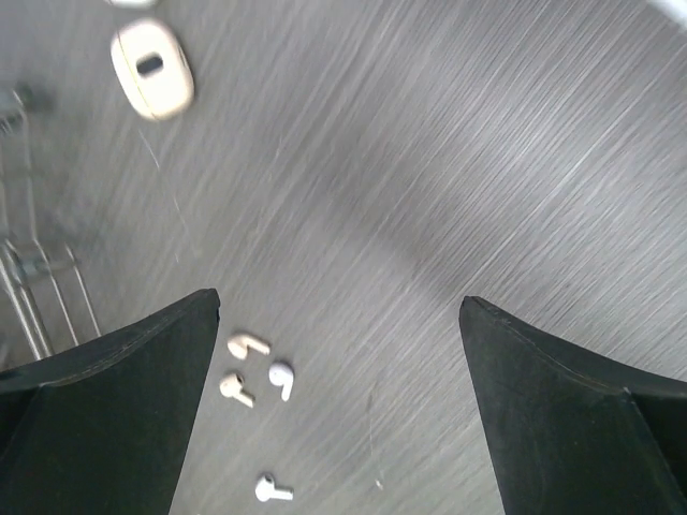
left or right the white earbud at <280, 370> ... left
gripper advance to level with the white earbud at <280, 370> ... 2 inches
